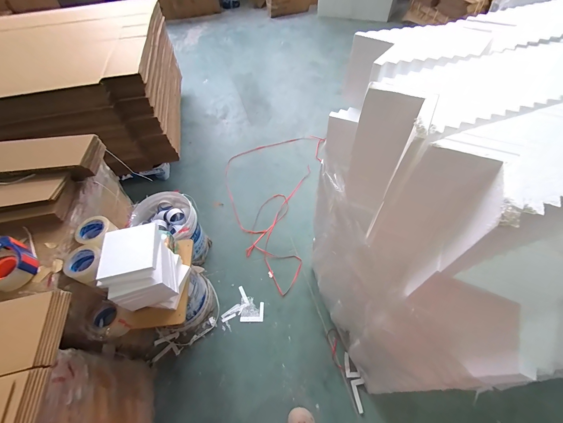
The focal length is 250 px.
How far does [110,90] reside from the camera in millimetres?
1293

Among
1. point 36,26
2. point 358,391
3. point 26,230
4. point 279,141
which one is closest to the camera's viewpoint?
point 26,230

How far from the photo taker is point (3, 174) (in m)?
0.905

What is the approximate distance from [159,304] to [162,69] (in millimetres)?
1672

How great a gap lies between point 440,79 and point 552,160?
22.0cm

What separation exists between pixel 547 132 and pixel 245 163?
71.99 inches

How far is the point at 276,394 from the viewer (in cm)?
117.2

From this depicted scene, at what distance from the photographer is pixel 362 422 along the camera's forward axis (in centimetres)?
113.4

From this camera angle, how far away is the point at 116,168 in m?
1.622

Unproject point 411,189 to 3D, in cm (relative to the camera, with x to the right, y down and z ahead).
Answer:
(22.3, -3.8, 43.8)

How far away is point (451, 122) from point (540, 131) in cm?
11.9

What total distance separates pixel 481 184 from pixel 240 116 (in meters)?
2.267

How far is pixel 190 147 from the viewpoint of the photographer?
2135 millimetres

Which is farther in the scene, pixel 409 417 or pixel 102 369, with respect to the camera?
pixel 409 417

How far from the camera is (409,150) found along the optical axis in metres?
0.401

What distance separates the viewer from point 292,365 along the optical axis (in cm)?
123.3

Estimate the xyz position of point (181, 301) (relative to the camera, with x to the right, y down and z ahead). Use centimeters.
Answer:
(-39.3, 35.6, 100.5)

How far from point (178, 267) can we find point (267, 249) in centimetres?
67.6

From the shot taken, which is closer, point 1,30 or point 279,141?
point 1,30

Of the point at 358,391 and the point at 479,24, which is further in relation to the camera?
the point at 358,391

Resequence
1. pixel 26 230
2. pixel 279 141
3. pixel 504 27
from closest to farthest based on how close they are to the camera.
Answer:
pixel 504 27, pixel 26 230, pixel 279 141

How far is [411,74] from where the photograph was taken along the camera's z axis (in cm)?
46.6

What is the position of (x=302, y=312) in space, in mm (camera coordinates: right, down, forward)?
(113, 545, 1370)
